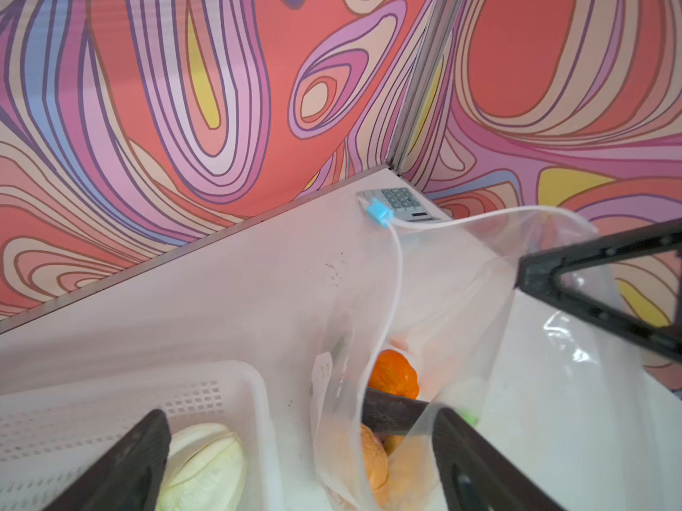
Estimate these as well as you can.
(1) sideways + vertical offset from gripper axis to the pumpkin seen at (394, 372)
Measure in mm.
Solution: The sideways and vertical offset from the gripper's axis to the pumpkin seen at (394, 372) is 116 millimetres right and 186 millimetres down.
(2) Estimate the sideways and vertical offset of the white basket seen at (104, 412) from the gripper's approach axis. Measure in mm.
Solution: To line the gripper up with the white basket seen at (104, 412) in its own frame, it should move 201 millimetres left and 182 millimetres down.
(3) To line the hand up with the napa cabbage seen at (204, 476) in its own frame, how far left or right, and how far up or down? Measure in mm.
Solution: To center the napa cabbage seen at (204, 476) on the tool axis, the gripper moves 85 millimetres left and 195 millimetres down.
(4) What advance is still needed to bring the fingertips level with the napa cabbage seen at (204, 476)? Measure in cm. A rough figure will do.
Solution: 10 centimetres or so.
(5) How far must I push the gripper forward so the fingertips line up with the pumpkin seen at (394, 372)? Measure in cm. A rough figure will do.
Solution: 20 centimetres more.
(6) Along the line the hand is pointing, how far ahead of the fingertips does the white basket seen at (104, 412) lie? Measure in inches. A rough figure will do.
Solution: 6 inches forward.
